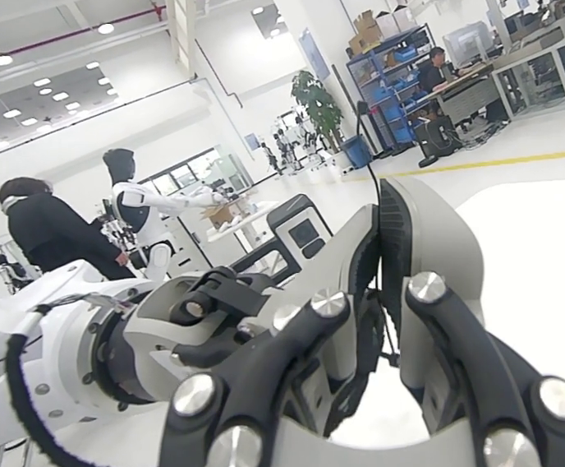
What's the distance from my viewpoint to the spot at [493, 170]?
=> About 8.6 ft from the camera.
Can you tell how far the spot at [476, 369] is from the camera?
=> That's 0.2 ft.
Kindly provide the distance between the spot at [43, 158] and the spot at [174, 30].
=> It comes to 9.7 ft.
How much farther into the scene does the spot at [29, 55] lie than the spot at [496, 210]?
=> Looks like 20.3 ft.
How far does the camera sit from the spot at [17, 104]?
=> Around 22.3 ft.
